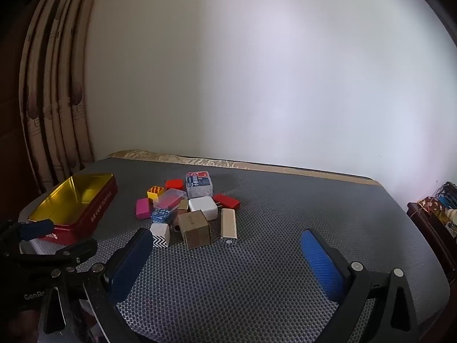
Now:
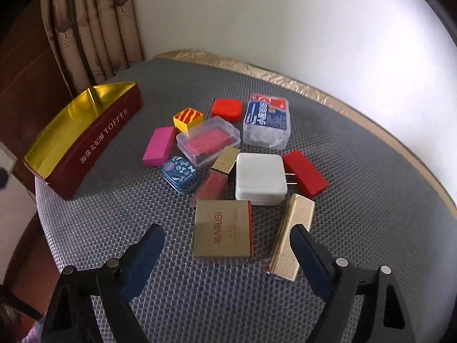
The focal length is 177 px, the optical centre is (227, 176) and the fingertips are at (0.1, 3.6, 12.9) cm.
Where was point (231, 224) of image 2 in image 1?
[196, 217]
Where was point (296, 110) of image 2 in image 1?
[214, 175]
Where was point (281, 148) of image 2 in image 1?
[210, 195]
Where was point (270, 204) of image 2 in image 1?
[212, 217]
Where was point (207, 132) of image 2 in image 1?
[168, 196]
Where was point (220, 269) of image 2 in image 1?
[198, 247]
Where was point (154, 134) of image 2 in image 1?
[137, 202]
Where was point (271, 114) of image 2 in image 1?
[200, 180]
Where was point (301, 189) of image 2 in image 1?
[225, 207]
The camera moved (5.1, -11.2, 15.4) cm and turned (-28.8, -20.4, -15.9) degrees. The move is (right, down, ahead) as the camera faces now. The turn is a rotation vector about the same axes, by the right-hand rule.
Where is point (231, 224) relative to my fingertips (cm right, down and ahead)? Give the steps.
In image 1: (196, 217)
Lens distortion: small
With the camera's turn undone = (196, 217) rotated by (28.8, 20.4, 15.9) degrees = (263, 125)
Parallax in y = 125 - 224 = -99 px
Pixels from centre = 125 - 176 = -51 px
Depth = (focal length × move down - pixels from centre × move ahead) / parallax = (177 × (-11.2) - (-51) × 15.4) / (-99) = (-1982.4 - (-785.4)) / (-99) = -1197 / (-99) = 12.1 cm
Right of the camera = (x - centre x) × depth / focal length = (231 - 227) × 12.1 / 177 = 0.3 cm
Down from the camera = (y - centre y) × depth / focal length = (224 - 176) × 12.1 / 177 = 3.3 cm
Offset = (right, down, depth) - fingertips = (0.3, 3.3, 12.1) - (0.1, 3.6, 12.9) = (0.2, -0.3, -0.8) cm
Between the fingers? yes
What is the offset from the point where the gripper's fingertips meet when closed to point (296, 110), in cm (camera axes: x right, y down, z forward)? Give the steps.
In image 1: (214, 175)
Lens distortion: too large to triangulate
Estimated depth ≈ 27.5 cm
Right of the camera ≈ 12.1 cm
Down from the camera ≈ -11.4 cm
Offset = (right, down, depth) - fingertips = (12.1, -11.4, 27.5) - (0.1, 3.6, 12.9) = (12.0, -15.0, 14.6) cm
Between the fingers? no
